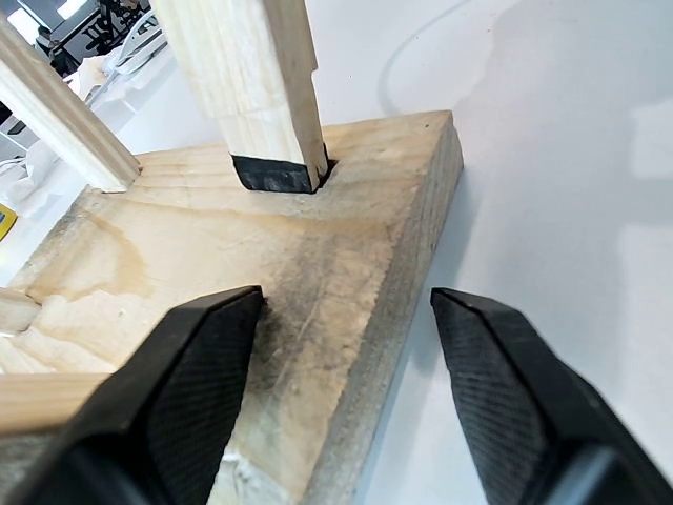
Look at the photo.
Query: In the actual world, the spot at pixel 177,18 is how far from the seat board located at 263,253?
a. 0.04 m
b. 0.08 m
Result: b
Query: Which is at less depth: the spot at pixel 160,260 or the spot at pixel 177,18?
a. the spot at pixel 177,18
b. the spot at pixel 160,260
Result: a
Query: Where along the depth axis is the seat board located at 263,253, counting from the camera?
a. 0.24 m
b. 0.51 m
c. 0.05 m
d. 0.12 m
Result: d
